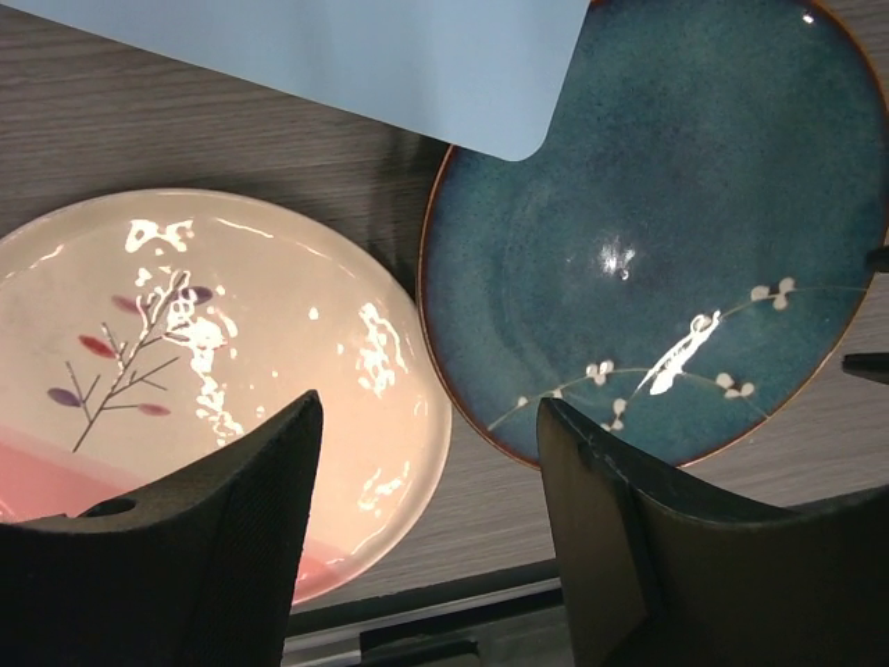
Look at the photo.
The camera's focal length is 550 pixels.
### I'm aiming for the teal plate near (659, 271): left or right from here?
Right, I think.

### remaining gripper advance to the light blue clipboard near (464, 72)?
The light blue clipboard: 10.5 cm.

### the pink-and-cream plate near (168, 316) less than 30 cm from the end effector fingertips
Yes

### How far to go forward till I'm level with the teal plate near (659, 271)?
About 10.3 cm, forward only.

